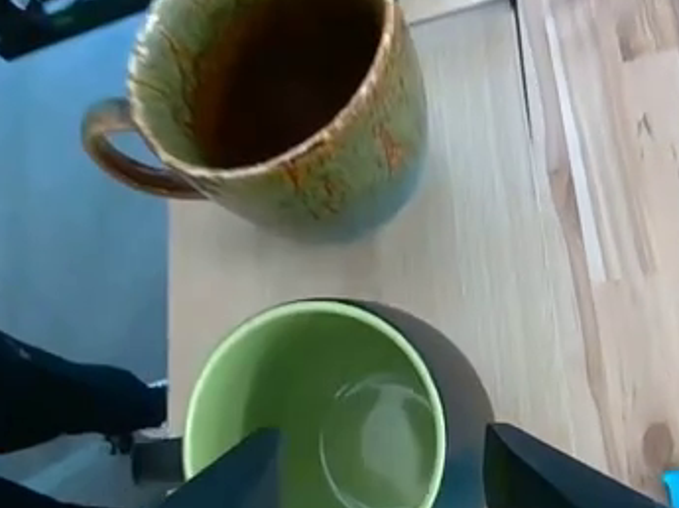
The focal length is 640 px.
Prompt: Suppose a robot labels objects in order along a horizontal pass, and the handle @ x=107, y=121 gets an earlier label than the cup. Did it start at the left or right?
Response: Left.

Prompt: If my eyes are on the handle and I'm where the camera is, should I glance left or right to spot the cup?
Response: Right.

